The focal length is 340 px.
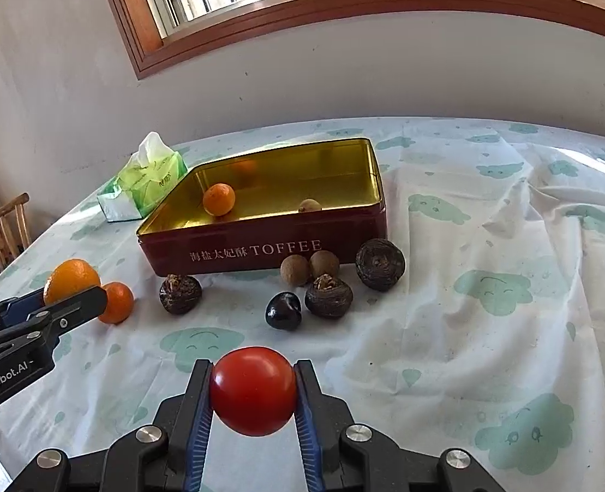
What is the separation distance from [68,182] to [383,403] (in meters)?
1.733

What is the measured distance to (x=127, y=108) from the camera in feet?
3.166

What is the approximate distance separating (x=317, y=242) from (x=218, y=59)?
0.736m

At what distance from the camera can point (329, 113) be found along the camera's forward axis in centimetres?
77.7

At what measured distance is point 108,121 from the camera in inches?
40.54

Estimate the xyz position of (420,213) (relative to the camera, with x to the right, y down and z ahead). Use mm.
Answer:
(117, -33, 317)

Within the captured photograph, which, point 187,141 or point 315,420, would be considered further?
point 187,141

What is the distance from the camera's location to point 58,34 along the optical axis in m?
0.828

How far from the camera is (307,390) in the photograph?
0.098 m

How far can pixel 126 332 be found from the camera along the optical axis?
0.261 metres

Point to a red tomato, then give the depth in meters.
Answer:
[254, 391], 0.097 meters

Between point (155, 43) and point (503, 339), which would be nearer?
point (503, 339)

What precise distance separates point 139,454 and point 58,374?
256 millimetres

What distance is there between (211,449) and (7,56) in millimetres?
1882

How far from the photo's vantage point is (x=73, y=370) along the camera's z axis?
23.0cm

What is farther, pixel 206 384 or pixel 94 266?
pixel 94 266

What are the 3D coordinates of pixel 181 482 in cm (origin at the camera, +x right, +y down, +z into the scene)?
(-2.5, 5.2, 5.7)

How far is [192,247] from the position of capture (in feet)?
0.969
